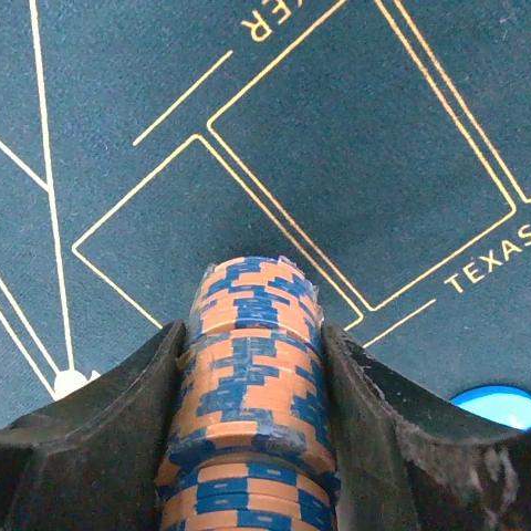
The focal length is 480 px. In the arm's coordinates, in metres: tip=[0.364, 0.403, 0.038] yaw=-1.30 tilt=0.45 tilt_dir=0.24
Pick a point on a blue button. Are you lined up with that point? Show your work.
Blue button: at (500, 403)
Spot straight below the gripper: (252, 293)
Error right in the picture ~ 0.098 m
Error up in the picture ~ -0.048 m
Picture right, in the arm's axes = (cos(yaw), sin(yaw)) = (cos(-1.30), sin(-1.30)) = (0.267, -0.964)
Picture up, in the arm's axes = (-sin(yaw), cos(yaw)) = (0.964, 0.267)
Move = error right * picture right + error up * picture up = 0.098 * (0.267, -0.964) + (-0.048) * (0.964, 0.267) = (-0.020, -0.107) m
Goal = tip + move = (0.364, 0.403) + (-0.020, -0.107) = (0.344, 0.296) m
Distance to move = sqrt((-0.020)**2 + (-0.107)**2) = 0.109 m
Lined up (within 0.02 m)? 0.109 >= 0.02, so no
